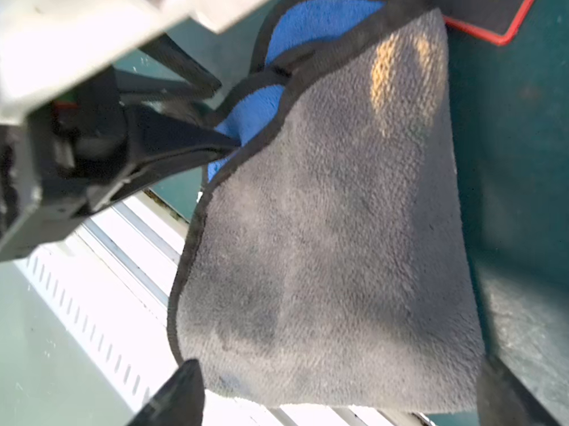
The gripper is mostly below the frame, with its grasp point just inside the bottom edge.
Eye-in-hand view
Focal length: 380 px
(1) remaining fingertip advance to the white slotted rail at pixel [134, 286]? [meters]
Solution: 0.145
(2) My fingers vs the white slotted rail at pixel [134, 286]: how far apart, left to right? [meters] Use signs: + is left.
Solution: 0.141
